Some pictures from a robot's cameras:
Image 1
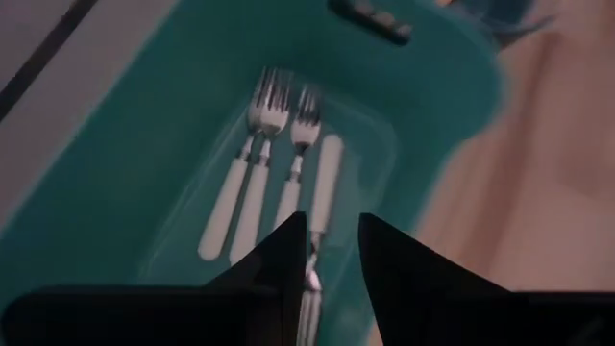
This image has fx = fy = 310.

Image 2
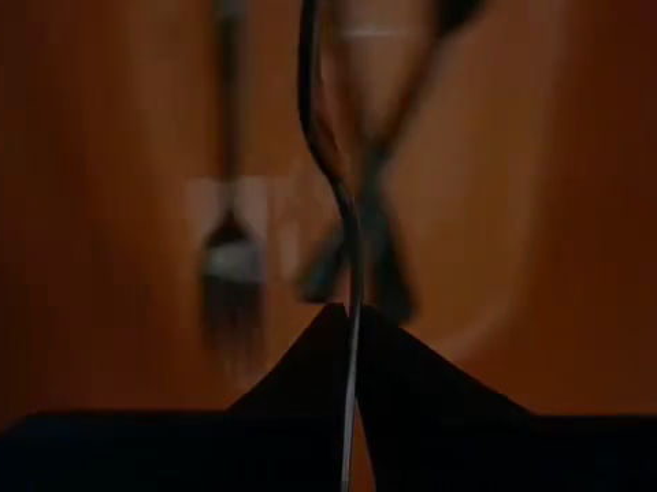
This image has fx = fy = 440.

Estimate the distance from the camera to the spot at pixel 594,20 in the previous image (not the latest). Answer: Roughly 32 centimeters from the viewpoint.
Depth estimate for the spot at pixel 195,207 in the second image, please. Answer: It's roughly 17 centimeters from the lens.
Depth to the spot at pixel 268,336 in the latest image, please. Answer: It's about 20 centimeters away.
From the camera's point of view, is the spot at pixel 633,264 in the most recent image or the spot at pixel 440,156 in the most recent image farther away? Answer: The spot at pixel 440,156 in the most recent image sits farther back.
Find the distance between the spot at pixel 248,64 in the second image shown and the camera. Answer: Roughly 15 centimeters from the viewpoint.
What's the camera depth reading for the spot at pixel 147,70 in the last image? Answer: Roughly 15 centimeters.
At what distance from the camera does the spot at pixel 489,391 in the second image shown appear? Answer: That's 6 centimeters.
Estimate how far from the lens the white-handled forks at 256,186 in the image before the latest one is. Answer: Somewhere near 26 centimeters.
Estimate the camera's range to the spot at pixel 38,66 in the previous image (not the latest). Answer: Roughly 28 centimeters.
